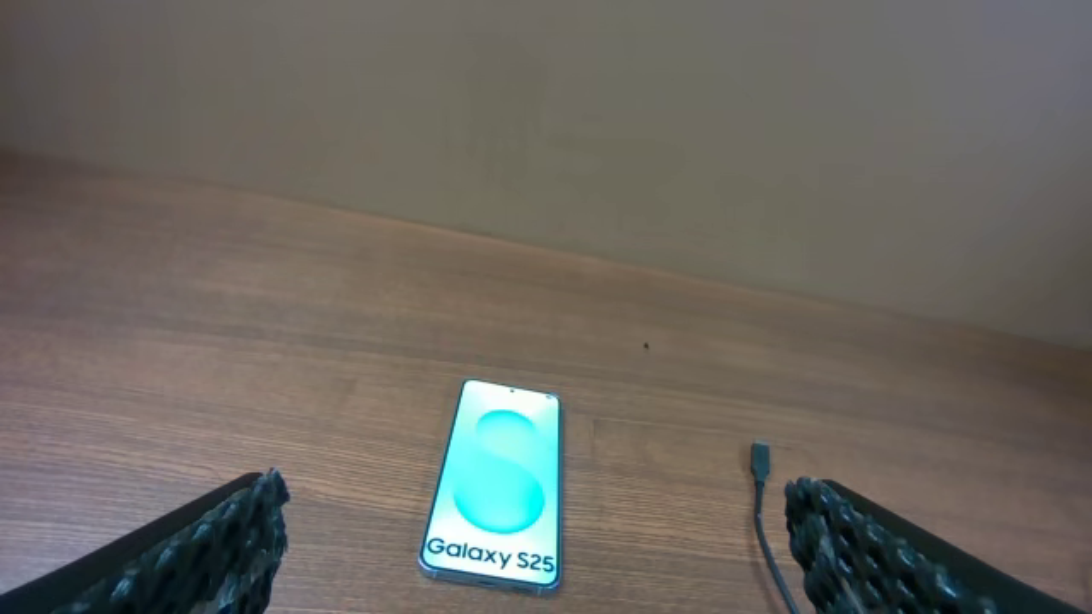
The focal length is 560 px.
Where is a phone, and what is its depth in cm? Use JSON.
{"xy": [490, 544], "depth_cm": 27.6}
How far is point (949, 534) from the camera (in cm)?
36.1
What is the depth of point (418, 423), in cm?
34.9
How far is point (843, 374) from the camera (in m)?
0.521
